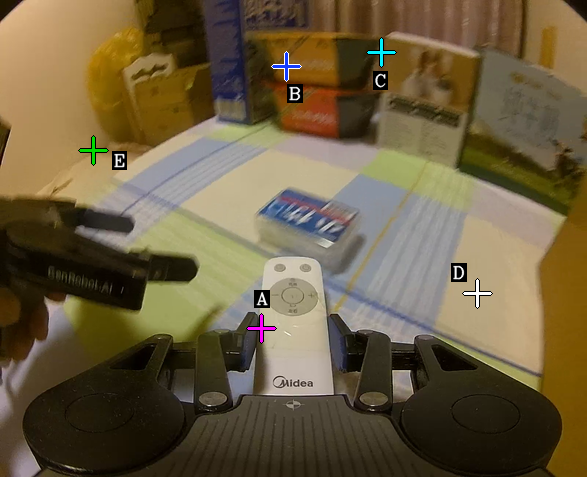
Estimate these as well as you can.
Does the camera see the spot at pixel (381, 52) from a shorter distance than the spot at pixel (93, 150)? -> yep
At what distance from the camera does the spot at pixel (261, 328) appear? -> 5.2 inches
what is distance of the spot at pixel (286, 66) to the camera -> 13.5 inches
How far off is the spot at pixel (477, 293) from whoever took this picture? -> 7.8 inches
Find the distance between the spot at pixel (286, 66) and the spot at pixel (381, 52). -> 5.6 inches
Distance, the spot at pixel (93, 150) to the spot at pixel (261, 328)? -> 67.6 inches
